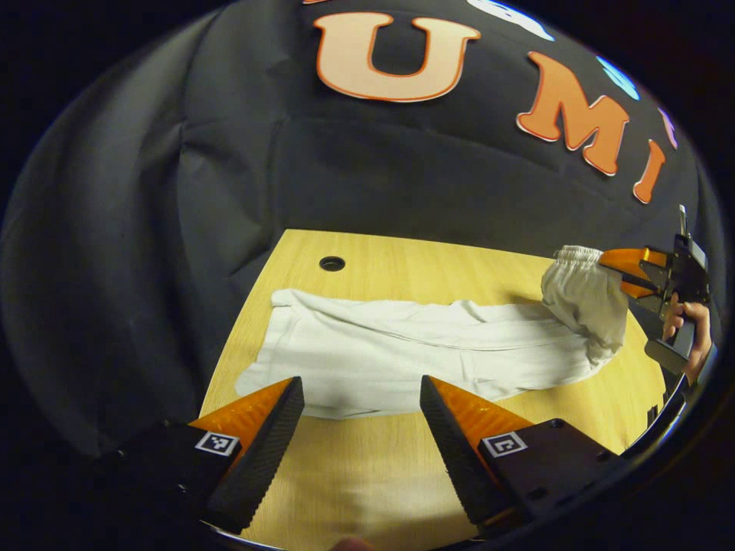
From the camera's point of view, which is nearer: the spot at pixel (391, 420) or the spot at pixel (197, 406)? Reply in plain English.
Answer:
The spot at pixel (391, 420).
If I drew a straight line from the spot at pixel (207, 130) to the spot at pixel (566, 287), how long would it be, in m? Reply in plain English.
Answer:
The distance is about 0.791 metres.
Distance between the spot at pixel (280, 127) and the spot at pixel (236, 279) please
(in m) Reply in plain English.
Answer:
That's roughly 0.447 metres.
